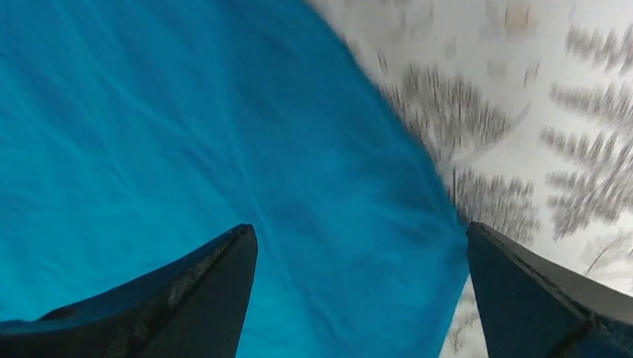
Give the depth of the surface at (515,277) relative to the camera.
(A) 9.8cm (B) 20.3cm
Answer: A
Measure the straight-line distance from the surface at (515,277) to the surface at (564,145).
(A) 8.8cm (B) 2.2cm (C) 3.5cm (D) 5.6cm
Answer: A
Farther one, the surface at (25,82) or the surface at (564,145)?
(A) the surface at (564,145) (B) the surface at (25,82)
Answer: B
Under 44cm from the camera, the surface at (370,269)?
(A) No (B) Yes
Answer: B
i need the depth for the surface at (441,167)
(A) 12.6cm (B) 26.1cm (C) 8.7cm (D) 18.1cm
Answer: D
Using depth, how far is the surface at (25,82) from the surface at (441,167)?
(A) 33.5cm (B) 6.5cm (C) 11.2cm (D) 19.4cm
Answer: D
